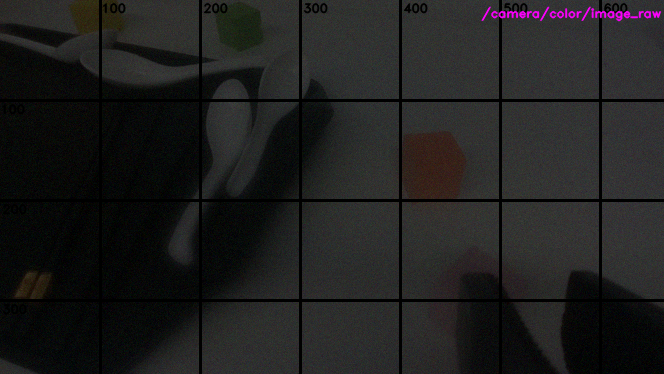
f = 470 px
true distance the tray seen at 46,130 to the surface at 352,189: 0.268 m
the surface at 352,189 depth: 0.355 m
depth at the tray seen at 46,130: 0.402 m
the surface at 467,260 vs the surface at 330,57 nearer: The surface at 467,260
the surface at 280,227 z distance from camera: 0.329 m
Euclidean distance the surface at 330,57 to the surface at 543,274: 0.336 m
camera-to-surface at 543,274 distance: 0.289 m
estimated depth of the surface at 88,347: 0.257 m
